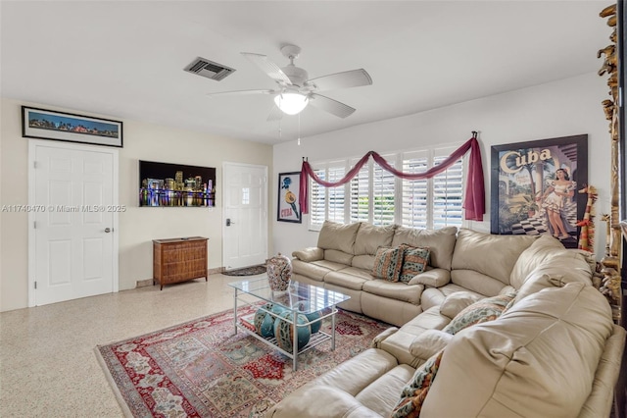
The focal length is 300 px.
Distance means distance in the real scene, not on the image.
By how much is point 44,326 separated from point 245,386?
2711mm

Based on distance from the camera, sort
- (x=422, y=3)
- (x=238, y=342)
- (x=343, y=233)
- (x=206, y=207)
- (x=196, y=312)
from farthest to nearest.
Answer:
(x=206, y=207), (x=343, y=233), (x=196, y=312), (x=238, y=342), (x=422, y=3)

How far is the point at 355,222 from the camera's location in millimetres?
4922

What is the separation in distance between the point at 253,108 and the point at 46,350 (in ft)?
11.2

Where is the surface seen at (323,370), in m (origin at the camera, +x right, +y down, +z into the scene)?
(0.09, 1.35, 2.48)

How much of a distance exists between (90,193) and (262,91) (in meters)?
3.54

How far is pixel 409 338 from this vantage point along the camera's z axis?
6.52 feet

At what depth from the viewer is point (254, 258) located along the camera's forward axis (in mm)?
6328

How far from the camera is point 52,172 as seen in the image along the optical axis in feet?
13.3

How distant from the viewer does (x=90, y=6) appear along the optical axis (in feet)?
6.41

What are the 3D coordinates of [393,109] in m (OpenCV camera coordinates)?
(1.10, -1.36, 4.07)

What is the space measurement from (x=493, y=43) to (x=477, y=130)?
1489mm

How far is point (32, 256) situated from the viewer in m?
3.92

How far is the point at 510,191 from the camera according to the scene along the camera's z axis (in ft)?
11.3

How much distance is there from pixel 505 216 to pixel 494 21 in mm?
2203

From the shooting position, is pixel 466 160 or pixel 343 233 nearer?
pixel 466 160

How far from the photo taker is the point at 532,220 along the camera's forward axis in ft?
10.7

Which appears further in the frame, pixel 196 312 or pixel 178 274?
pixel 178 274

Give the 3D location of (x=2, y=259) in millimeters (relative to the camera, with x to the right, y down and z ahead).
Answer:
(-3911, 634, 3727)

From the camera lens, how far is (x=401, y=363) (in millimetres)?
1828

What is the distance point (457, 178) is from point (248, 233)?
13.5ft

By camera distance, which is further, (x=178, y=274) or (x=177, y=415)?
(x=178, y=274)

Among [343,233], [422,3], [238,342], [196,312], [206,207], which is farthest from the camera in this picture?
[206,207]
